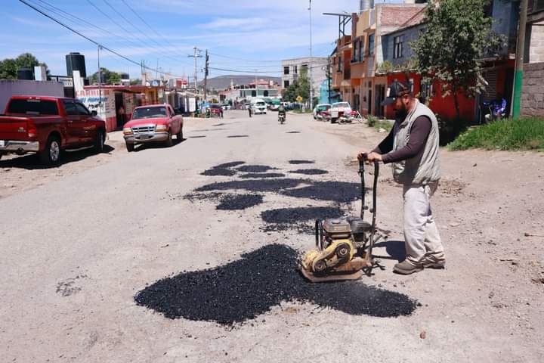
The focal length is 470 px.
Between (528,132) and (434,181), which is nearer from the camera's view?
(434,181)

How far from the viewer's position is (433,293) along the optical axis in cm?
442

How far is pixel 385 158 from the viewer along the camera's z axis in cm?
455

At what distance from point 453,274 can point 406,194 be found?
969 millimetres

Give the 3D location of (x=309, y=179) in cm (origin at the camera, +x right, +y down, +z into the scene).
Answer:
(84, -4, 1059)

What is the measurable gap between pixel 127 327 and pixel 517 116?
15.7 m

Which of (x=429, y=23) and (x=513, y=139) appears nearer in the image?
(x=513, y=139)

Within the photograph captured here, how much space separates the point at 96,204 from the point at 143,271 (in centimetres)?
388

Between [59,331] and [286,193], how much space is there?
567cm

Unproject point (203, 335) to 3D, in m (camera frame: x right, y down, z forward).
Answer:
(-0.54, 1.21, 3.71)

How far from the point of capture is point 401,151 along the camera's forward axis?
15.0ft

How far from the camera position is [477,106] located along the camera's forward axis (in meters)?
22.7

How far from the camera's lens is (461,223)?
6930mm

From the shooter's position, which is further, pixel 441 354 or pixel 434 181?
pixel 434 181

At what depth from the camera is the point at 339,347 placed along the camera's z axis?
3.50 m

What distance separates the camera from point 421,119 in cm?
459

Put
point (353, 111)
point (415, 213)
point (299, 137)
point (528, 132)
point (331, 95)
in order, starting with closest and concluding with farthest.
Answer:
point (415, 213)
point (528, 132)
point (299, 137)
point (353, 111)
point (331, 95)

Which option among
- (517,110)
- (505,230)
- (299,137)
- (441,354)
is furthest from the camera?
(299,137)

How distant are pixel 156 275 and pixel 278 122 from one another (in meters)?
36.7

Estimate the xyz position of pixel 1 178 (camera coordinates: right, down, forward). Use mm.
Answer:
(-6897, -68, 12039)

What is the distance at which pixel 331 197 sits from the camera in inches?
336

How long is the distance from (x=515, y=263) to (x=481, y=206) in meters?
2.65

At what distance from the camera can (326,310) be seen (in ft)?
13.4
